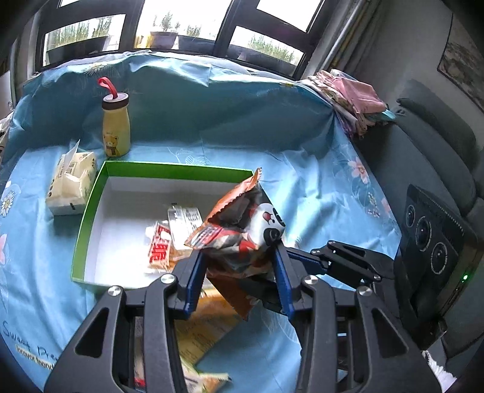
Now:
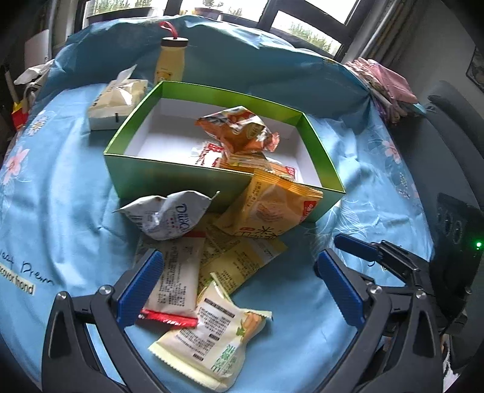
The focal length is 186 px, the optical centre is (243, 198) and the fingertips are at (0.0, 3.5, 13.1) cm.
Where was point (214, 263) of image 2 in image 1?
[178, 345]
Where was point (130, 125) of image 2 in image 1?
[85, 226]
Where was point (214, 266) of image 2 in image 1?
[179, 346]
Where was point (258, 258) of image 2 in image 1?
[213, 336]
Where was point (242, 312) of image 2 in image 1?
[202, 378]
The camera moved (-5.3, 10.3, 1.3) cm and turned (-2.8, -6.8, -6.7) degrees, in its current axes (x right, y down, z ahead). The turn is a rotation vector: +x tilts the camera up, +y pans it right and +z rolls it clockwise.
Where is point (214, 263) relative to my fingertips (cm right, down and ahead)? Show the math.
Match in image 1: (178, 345)
Lens distortion: too large to triangulate
Depth by eye ≈ 17.4 cm
Right of the camera ≈ -2.8 cm
Down from the camera ≈ 6.5 cm
From the fingertips = (right, down, depth) - fingertips = (-2.8, 6.5, 17.4) - (0.0, 3.5, 13.1) = (-2.8, 3.0, 4.3) cm
Would the fingertips close on that exact spot? no
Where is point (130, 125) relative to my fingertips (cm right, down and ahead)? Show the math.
Match in image 1: (85, 226)
Lens distortion: too large to triangulate
Depth by eye ≈ 18.3 cm
Right of the camera ≈ -13.6 cm
Down from the camera ≈ -8.8 cm
From the fingertips = (right, down, depth) - fingertips = (-13.6, -8.8, 18.3) - (0.0, 3.5, 13.1) = (-13.6, -12.3, 5.2) cm
Would the fingertips close on that exact spot? no
